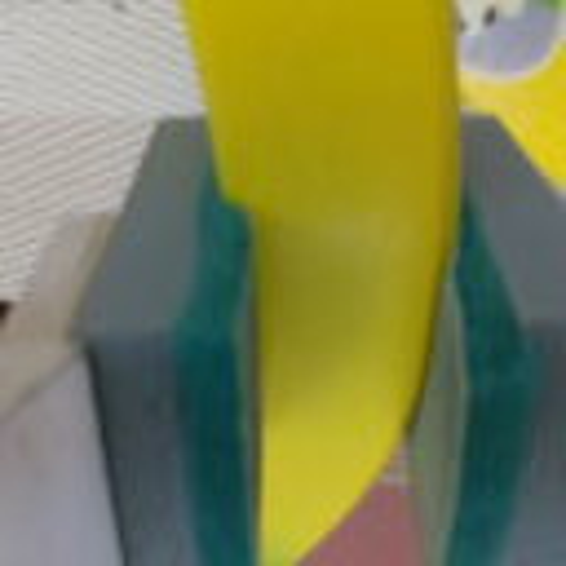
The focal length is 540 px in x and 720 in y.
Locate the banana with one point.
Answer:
(333, 245)

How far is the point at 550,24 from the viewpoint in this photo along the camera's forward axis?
13.3cm

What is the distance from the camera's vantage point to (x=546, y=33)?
0.13 meters

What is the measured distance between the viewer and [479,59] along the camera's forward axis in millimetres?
135
